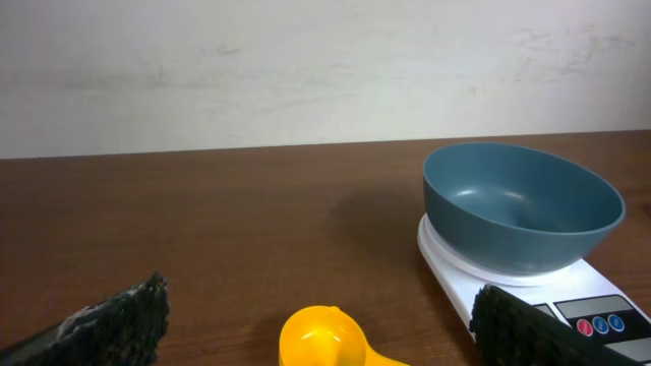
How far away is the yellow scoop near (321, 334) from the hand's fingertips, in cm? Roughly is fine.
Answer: Approximately 18 cm.
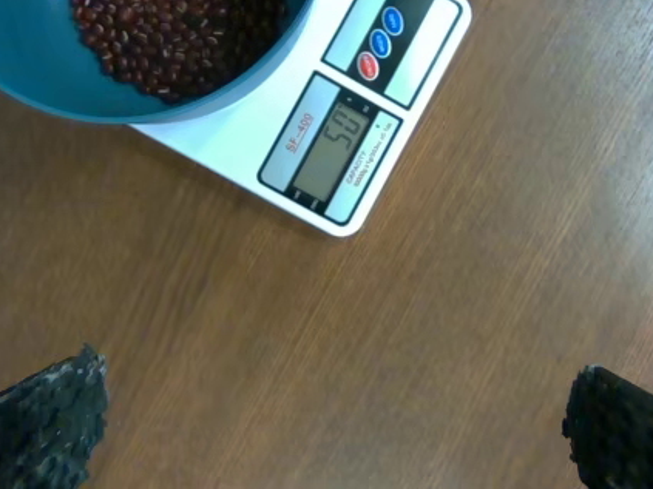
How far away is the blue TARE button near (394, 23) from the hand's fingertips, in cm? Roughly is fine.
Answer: Approximately 23 cm.
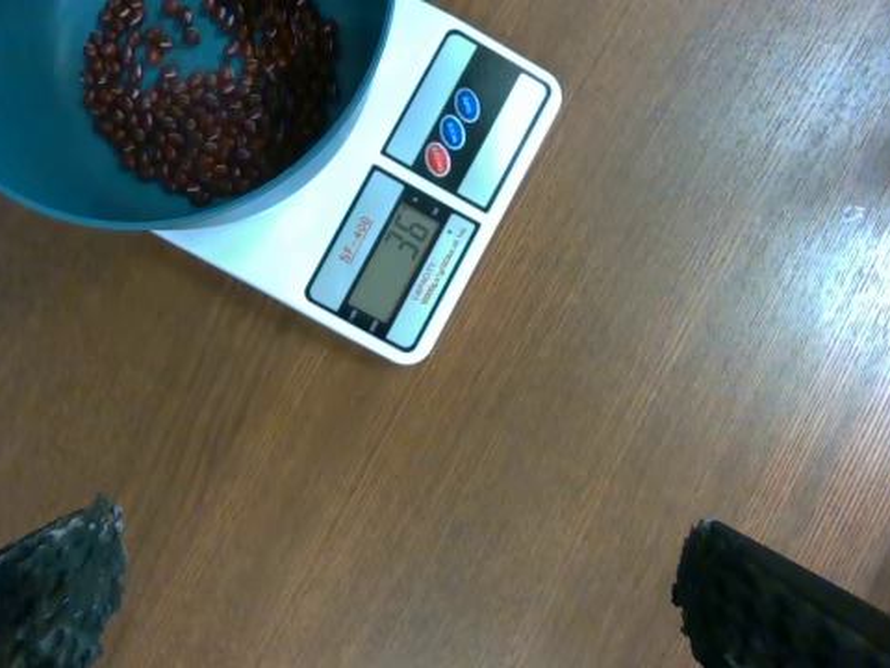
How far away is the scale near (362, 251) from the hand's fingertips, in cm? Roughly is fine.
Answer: Approximately 19 cm.
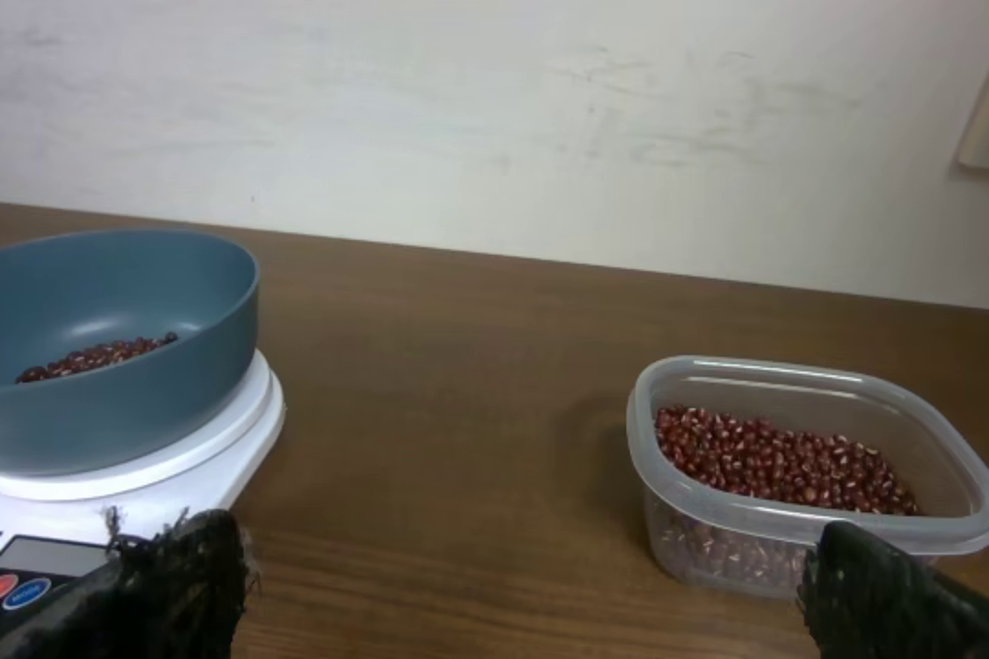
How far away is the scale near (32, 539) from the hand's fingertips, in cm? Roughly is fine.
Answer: Approximately 28 cm.
